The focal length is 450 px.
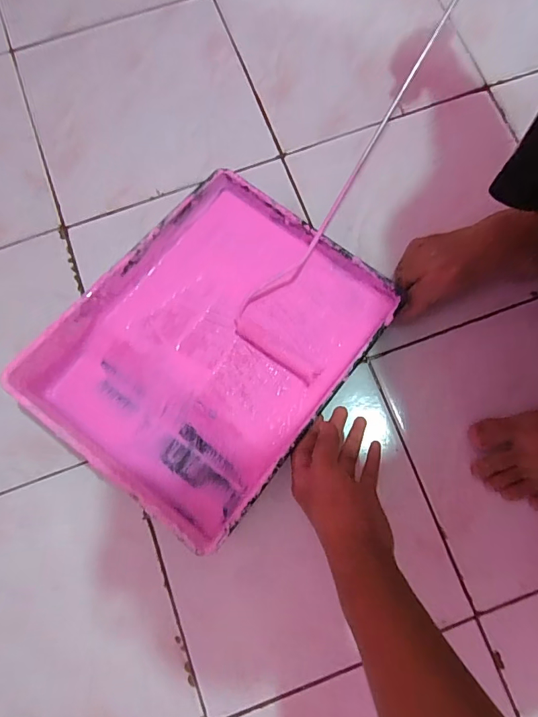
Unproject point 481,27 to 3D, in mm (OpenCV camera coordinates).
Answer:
(342, -532, 733)

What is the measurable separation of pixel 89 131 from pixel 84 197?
99 mm

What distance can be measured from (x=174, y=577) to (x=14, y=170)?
1.803 ft

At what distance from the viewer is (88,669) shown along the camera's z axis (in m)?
0.478

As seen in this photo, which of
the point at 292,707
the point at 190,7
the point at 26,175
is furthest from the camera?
the point at 190,7

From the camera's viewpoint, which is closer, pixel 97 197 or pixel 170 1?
pixel 97 197

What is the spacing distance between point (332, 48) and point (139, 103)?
0.282 meters

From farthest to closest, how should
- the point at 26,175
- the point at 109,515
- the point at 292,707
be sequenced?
the point at 26,175 → the point at 109,515 → the point at 292,707

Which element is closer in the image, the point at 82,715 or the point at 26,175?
the point at 82,715

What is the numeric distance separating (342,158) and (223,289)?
255mm

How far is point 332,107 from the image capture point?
0.624 m

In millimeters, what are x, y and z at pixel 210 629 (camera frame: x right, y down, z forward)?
(-62, 287, 461)

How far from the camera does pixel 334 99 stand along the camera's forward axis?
628 mm

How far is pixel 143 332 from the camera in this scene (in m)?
0.520

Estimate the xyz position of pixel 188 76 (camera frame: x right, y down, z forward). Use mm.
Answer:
(-116, -407, 665)

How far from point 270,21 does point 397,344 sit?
1.624 ft

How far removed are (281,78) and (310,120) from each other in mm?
77

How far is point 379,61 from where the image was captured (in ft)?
2.092

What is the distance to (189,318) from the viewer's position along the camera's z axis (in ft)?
1.727

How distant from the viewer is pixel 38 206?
59.4cm

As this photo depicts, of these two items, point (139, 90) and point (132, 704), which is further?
point (139, 90)

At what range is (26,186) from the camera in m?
0.599

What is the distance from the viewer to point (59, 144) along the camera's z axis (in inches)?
24.59
